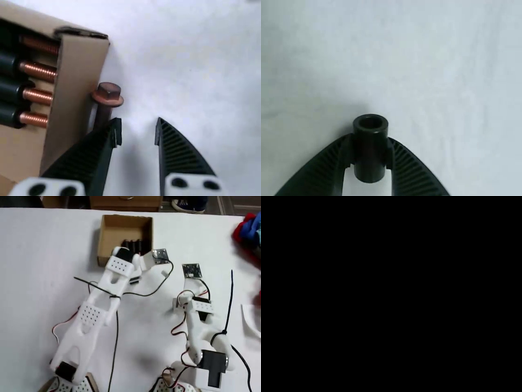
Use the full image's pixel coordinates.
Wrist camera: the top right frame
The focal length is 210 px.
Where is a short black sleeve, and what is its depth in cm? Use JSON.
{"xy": [371, 164], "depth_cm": 11.7}
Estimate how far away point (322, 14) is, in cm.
11.7
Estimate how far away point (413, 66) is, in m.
0.12
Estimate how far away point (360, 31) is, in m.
0.12
